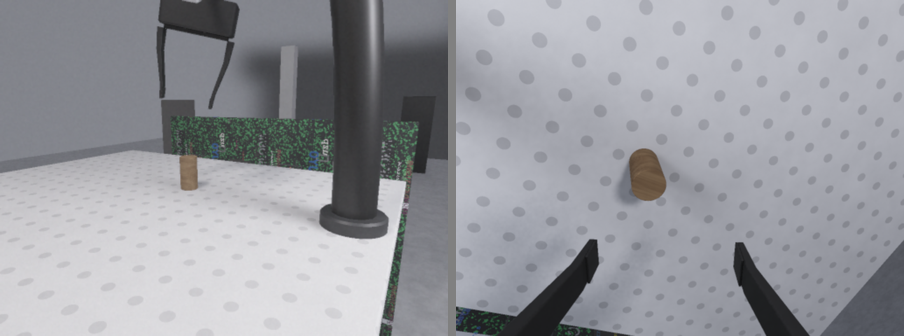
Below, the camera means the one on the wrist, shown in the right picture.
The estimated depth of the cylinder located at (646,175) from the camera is 27.1 cm.
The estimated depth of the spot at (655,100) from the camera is 31.0 cm.
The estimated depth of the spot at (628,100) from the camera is 30.4 cm.
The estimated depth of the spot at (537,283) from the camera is 37.3 cm.
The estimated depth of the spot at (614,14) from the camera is 27.0 cm.
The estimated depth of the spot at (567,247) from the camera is 36.1 cm.
